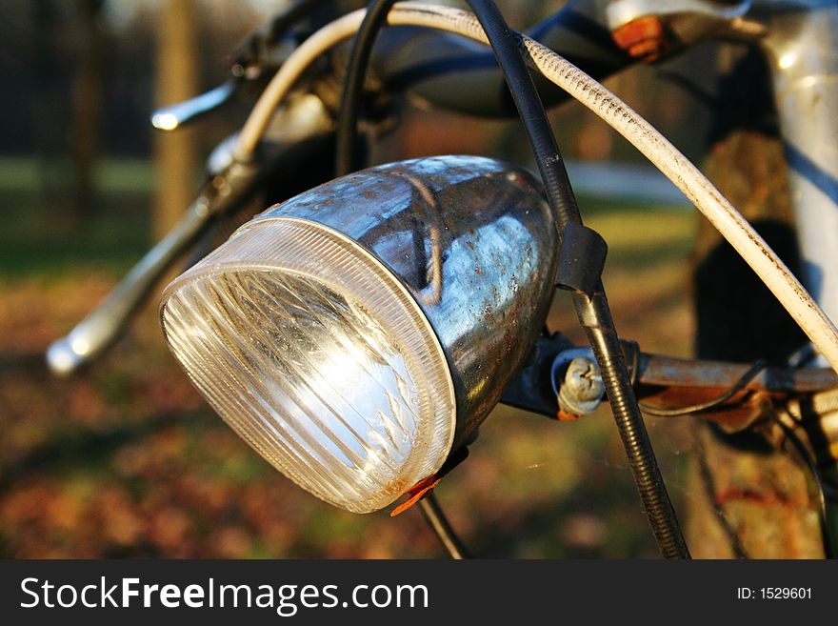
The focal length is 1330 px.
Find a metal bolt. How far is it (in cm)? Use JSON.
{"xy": [581, 387], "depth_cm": 31.7}
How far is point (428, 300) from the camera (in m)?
0.28
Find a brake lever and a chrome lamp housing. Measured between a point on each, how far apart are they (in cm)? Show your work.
Brake lever: pixel (148, 272), depth ≈ 42.9 cm
Chrome lamp housing: pixel (369, 319), depth ≈ 29.7 cm
Gap across the image ≈ 7.8 cm
Depth gap = 42.9 − 29.7 = 13.2 cm
Distance = √(gap across the image² + depth gap²) = √(7.8² + 13.2²) = 15.3 cm
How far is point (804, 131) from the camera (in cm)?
34.9
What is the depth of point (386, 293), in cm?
27.4
